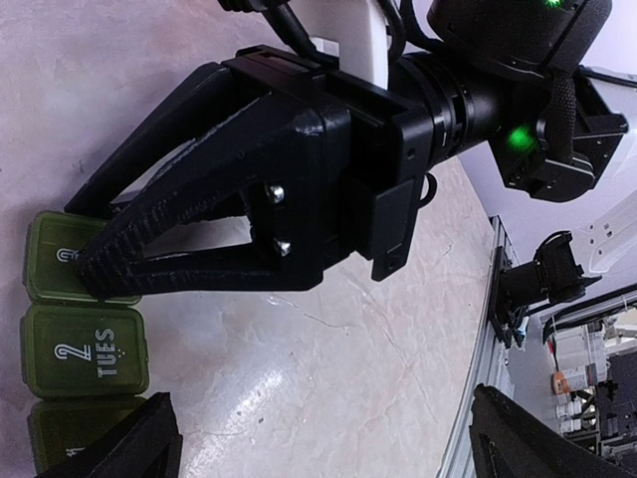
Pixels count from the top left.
Question: What depth would a depth sensor at the camera report for the surface at (382, 407)? Round it. Write numbers in words.
Answer: Eight inches

Question: Taking 50 inches as the threshold, is the surface at (601, 392) beyond it from the camera? Write 1 for yes and 0 for no.
Answer: 1

Question: Is the separation between the surface at (168, 397) and the camera under 2.7 inches? Write 1 for yes and 0 for no.
Answer: 0

Question: Which is farther away in this picture, the surface at (443, 178) or the surface at (146, 452)?
Answer: The surface at (443, 178)

Question: What distance is the surface at (200, 147) from the camera at? Round it. Write numbers in words.
Answer: Three inches

Question: Where along the depth axis is the surface at (97, 282), counting from the camera? Round it. Write numbers in words.
Answer: Three inches

Question: The surface at (601, 392) is how far from the surface at (382, 407)? Round it. Write numbers in words.
Answer: One hundred seventy-nine inches

